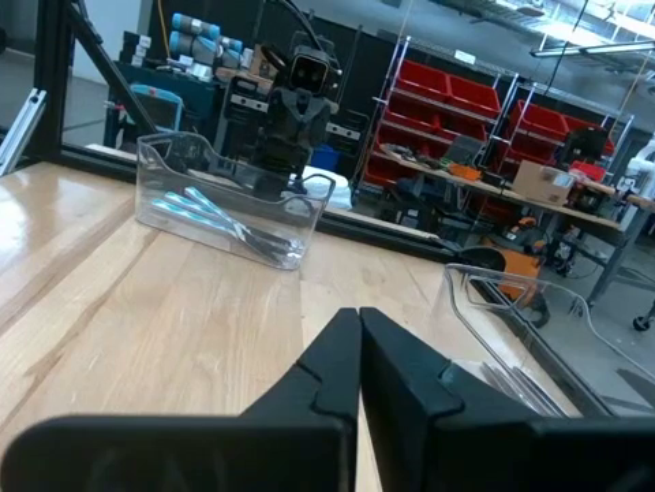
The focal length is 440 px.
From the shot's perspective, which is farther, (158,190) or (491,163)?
(491,163)

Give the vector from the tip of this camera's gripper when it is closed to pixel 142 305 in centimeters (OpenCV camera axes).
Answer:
(-18.0, 3.6, 29.8)

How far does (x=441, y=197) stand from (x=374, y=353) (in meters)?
3.451

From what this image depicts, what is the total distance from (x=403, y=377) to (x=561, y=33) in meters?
5.387

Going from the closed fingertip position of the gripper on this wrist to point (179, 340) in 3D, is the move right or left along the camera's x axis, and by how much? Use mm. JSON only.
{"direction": "left", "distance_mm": 136}

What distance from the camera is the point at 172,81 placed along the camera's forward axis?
254.2cm

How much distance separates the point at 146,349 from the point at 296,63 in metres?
0.387

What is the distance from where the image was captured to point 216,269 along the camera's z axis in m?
0.517

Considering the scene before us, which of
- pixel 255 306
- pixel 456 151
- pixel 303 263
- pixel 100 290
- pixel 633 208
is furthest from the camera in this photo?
pixel 456 151

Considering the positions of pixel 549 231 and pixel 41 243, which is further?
pixel 549 231

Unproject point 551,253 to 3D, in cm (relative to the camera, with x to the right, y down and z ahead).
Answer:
(183.7, 6.2, 367.7)

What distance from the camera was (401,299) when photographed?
600mm

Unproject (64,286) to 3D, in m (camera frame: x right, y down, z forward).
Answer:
(-0.241, 0.037, 0.396)

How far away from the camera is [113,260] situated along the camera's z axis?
1.526ft

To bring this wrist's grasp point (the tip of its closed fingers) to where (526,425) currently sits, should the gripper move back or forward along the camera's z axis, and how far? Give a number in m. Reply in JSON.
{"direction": "back", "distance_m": 0.071}

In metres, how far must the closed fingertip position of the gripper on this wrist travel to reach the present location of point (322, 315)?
0.391

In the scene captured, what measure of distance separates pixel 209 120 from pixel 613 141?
13.174ft

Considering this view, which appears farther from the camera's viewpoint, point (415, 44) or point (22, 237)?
point (415, 44)

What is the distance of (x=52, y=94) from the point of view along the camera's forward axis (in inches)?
24.97

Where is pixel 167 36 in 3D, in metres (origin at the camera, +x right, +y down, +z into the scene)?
(-0.993, -1.294, 2.697)

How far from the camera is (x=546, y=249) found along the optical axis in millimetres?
3411

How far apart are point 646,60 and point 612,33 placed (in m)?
0.481

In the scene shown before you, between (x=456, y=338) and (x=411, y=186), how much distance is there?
290.3 cm

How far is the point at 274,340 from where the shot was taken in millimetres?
424

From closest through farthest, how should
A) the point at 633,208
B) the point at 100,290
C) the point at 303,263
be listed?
the point at 100,290
the point at 303,263
the point at 633,208

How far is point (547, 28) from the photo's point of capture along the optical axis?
442.2cm

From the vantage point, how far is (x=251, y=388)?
0.353 meters
